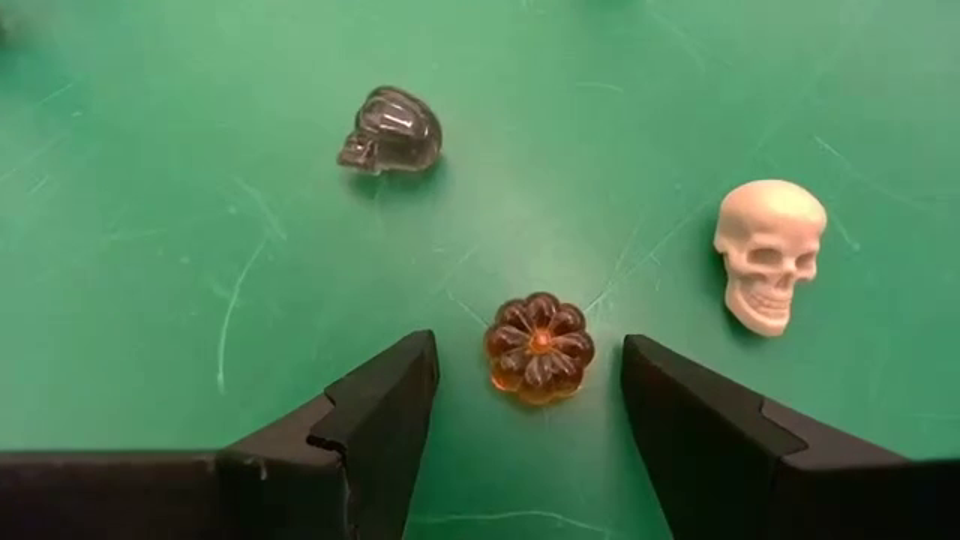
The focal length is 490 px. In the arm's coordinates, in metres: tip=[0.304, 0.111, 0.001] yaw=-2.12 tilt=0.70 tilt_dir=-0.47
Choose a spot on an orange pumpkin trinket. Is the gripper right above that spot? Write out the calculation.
Orange pumpkin trinket: at (539, 348)
Going straight down, the gripper lands at: (532, 354)
Offset right in the picture ~ 0.002 m
Offset up in the picture ~ 0.001 m
Picture right, in the arm's axes = (cos(yaw), sin(yaw)) = (cos(-2.12), sin(-2.12)) = (-0.522, -0.853)
Picture up, in the arm's axes = (-sin(yaw), cos(yaw)) = (0.853, -0.522)
Move = offset right * picture right + offset up * picture up = 0.002 * (-0.522, -0.853) + 0.001 * (0.853, -0.522) = (0.000, -0.002) m
Target = tip + move = (0.304, 0.111) + (0.000, -0.002) = (0.304, 0.109) m
Length of the move = sqrt(0.000**2 + (-0.002)**2) = 0.002 m
Lined up (within 0.02 m)? 0.002 < 0.02, so yes
